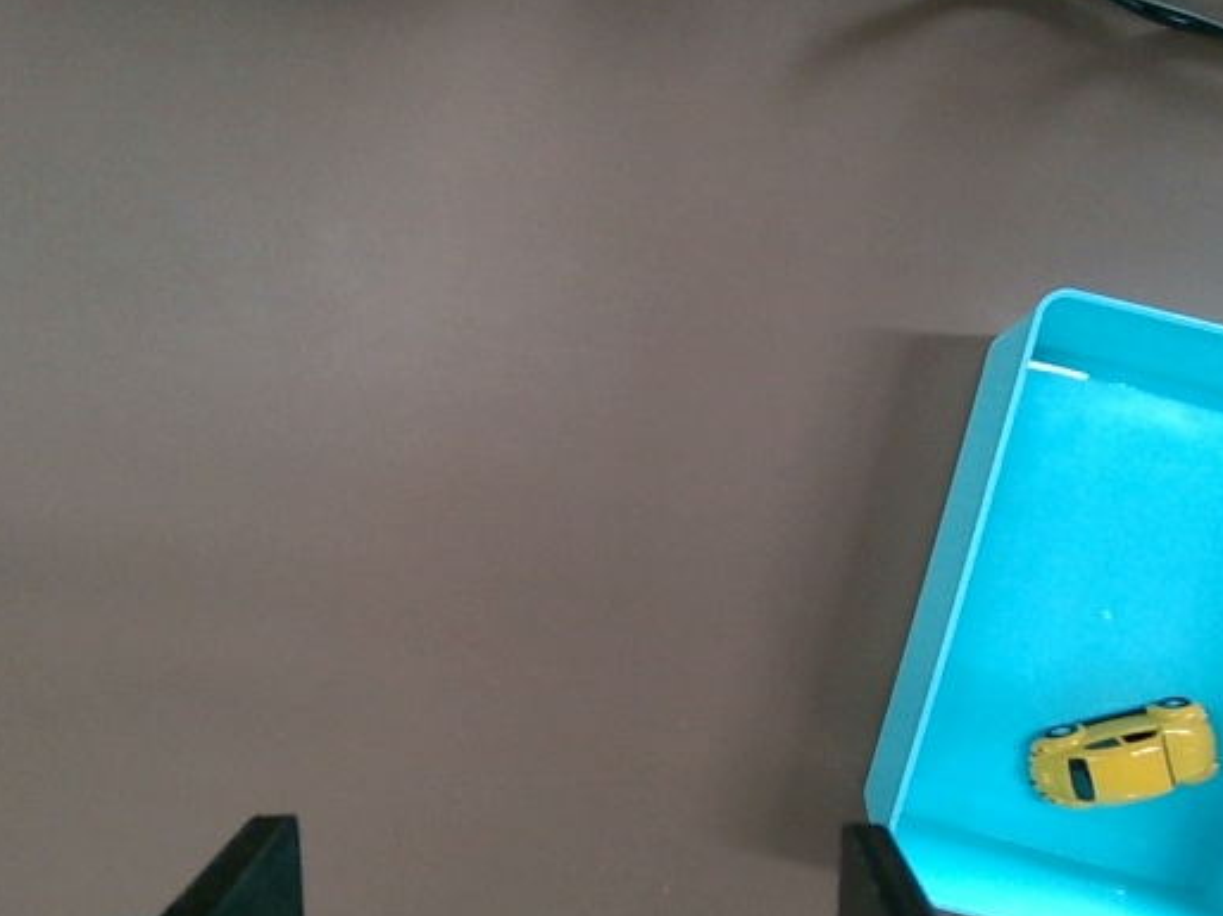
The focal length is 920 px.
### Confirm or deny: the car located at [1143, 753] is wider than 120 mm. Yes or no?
no

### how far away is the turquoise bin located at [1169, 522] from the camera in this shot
I'd estimate 55 cm.

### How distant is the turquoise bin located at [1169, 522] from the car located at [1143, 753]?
Looks like 14 cm.

